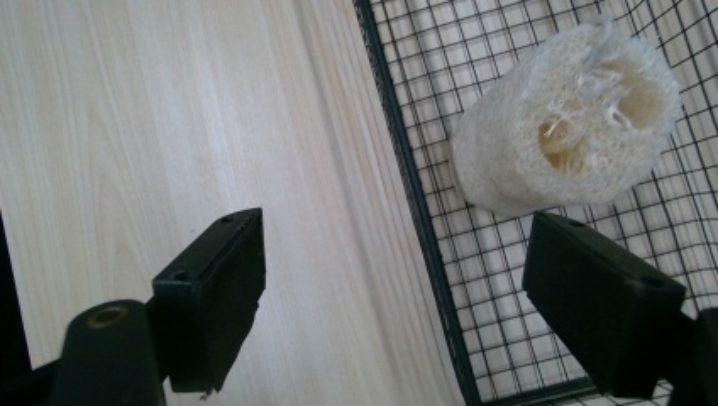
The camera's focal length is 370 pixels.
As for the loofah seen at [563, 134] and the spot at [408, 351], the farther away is the spot at [408, 351].
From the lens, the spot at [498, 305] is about 8.0 in away.
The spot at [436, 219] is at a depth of 8.2 in.
